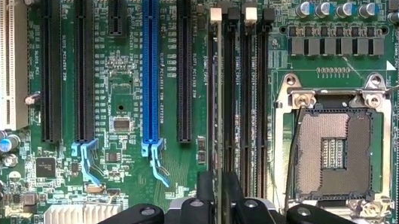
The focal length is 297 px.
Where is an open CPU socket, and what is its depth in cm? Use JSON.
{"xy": [334, 149], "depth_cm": 19.0}
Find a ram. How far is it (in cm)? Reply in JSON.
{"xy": [216, 104], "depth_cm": 18.7}
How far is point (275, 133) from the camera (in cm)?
18.8
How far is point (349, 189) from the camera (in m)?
0.189
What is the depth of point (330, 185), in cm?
18.9
